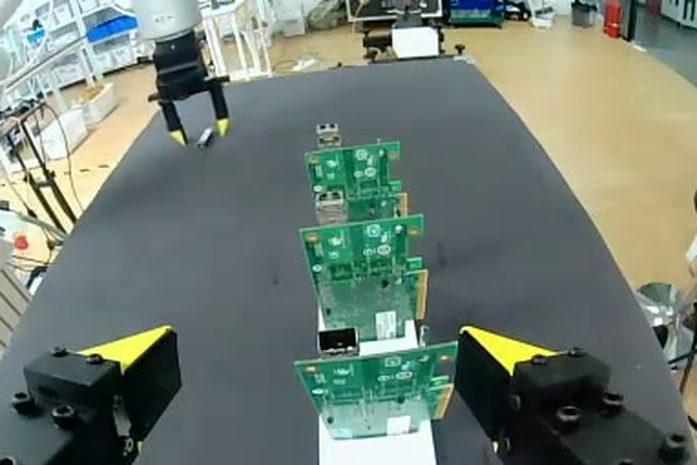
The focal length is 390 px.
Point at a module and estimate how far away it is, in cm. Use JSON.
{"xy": [365, 276], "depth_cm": 22.7}
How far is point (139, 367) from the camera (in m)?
0.082
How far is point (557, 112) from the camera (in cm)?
195.9
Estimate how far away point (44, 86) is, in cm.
388.7
